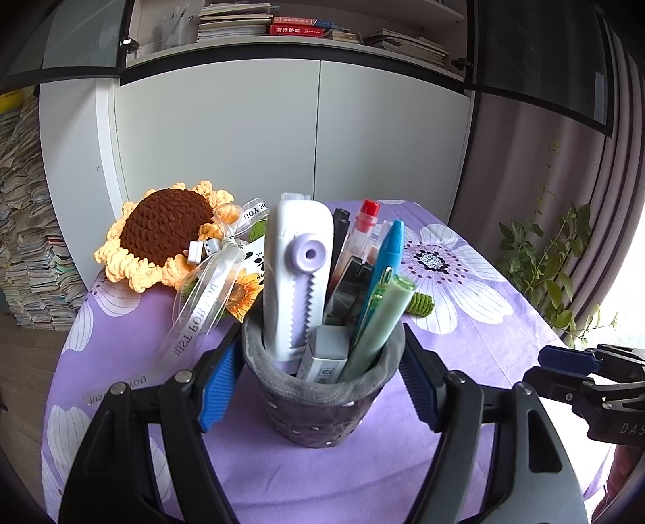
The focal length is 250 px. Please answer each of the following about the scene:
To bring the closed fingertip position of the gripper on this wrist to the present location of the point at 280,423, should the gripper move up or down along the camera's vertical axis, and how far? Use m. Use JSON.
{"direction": "down", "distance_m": 0.053}

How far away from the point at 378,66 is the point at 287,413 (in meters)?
0.740

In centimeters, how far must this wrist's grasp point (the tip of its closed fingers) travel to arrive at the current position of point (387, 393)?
9.3

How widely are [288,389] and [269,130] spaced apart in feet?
1.948

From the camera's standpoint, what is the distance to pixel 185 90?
0.401m

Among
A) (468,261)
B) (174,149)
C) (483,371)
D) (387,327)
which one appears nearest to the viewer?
(387,327)

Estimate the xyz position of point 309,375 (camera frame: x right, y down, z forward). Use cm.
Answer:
(-0.6, 4.8, 9.9)

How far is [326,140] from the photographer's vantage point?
1.917 ft

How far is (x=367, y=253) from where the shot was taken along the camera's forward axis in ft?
0.357

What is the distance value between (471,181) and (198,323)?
947mm

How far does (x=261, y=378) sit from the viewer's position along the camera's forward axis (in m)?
0.082

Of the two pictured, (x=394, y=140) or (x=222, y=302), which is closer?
(x=222, y=302)

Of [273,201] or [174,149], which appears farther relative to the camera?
[273,201]

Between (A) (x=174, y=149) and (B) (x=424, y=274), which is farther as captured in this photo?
(A) (x=174, y=149)

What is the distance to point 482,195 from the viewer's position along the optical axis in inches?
28.88

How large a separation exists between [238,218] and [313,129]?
1.344ft

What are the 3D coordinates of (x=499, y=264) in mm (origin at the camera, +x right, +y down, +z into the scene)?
(421, 3, 484)

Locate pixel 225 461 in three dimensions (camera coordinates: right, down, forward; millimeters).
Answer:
(-66, 133, 116)

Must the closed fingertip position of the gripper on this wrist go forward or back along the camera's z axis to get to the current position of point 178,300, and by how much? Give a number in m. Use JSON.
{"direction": "forward", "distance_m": 0.066}

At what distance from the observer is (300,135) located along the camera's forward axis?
559 mm

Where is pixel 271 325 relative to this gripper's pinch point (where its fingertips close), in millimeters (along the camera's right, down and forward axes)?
(-21, -10, -36)

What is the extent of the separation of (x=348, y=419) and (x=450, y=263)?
0.295 meters

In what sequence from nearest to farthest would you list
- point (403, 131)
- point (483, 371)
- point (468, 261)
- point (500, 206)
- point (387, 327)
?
point (387, 327)
point (483, 371)
point (468, 261)
point (403, 131)
point (500, 206)

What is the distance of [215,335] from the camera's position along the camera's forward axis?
0.665 ft

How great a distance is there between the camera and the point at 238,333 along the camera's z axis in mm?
104

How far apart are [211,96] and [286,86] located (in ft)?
0.591

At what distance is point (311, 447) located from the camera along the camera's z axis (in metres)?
0.131
